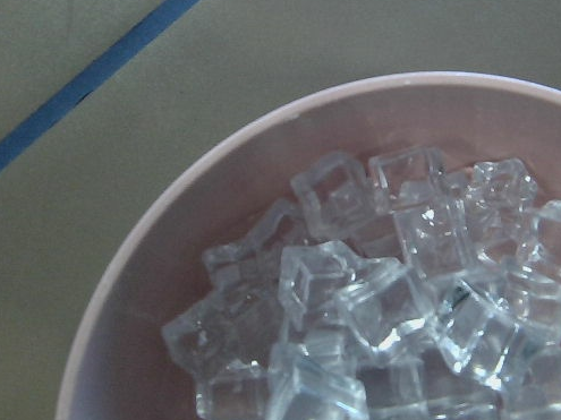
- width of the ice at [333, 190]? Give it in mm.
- Close to 25 mm.
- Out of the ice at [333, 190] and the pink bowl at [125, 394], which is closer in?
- I'd say the pink bowl.
